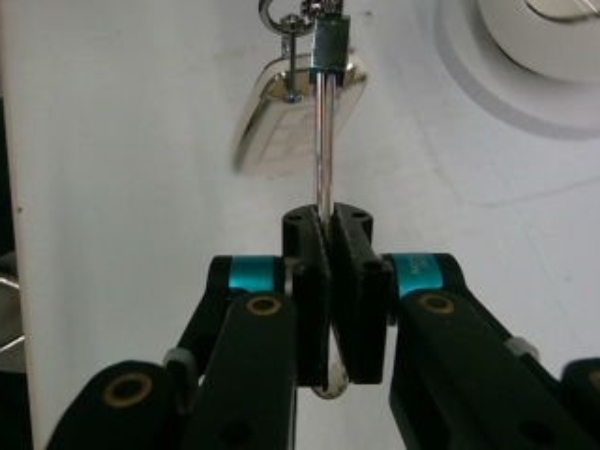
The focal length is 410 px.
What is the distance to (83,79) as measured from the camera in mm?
268

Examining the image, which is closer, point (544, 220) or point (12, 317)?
point (544, 220)

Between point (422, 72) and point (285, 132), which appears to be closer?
point (285, 132)

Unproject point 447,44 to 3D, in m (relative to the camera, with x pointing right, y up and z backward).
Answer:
(0.104, 0.129, -0.294)

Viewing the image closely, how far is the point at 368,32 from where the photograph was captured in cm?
30.2

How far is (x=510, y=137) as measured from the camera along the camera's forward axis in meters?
0.284

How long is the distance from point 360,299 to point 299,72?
6.6cm

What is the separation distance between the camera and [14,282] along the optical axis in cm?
73.3

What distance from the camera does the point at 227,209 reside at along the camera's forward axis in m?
0.249

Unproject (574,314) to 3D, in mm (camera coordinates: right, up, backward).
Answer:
(163, -53, -249)

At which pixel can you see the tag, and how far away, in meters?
[297, 113], 0.141 meters

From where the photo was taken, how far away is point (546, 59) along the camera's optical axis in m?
0.251

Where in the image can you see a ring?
(319, 141)

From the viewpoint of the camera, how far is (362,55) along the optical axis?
0.967ft

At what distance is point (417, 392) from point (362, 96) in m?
0.249

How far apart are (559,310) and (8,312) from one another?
86.7cm

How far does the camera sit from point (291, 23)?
0.318 feet

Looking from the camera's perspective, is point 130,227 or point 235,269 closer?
point 235,269

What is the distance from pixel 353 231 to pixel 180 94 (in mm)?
226
